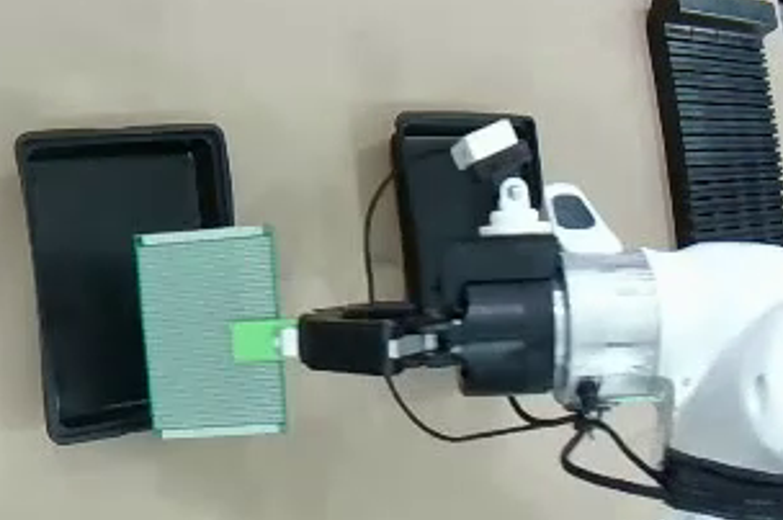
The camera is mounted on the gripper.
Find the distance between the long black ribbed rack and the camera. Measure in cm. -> 83.5
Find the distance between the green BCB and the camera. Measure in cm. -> 52.6
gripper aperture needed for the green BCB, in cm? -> 8.2
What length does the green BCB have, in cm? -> 11.8
